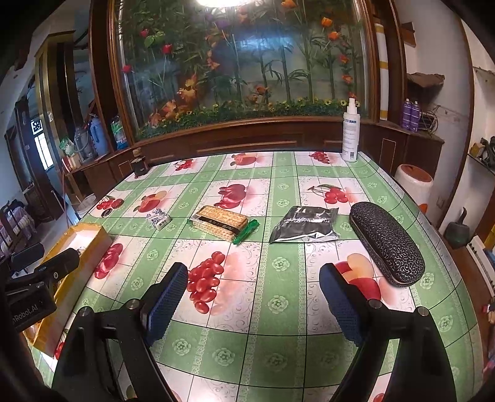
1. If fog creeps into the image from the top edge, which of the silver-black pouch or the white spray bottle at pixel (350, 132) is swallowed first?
the white spray bottle
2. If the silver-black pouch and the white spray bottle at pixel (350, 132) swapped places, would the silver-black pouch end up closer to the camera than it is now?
no
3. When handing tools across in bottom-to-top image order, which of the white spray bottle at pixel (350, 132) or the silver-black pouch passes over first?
the silver-black pouch
